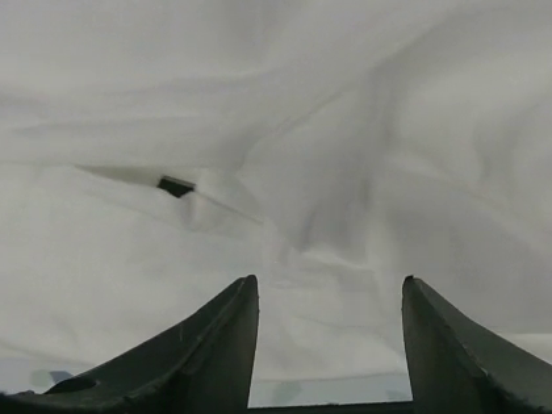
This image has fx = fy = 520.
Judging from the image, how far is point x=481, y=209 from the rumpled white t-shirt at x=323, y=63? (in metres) 0.085m
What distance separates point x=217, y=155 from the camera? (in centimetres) 20.4cm
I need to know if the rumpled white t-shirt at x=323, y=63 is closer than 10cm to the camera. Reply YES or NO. NO
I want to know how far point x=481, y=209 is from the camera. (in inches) 7.9in
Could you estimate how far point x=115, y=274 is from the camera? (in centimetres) 23.6cm
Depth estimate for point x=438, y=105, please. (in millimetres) 185mm
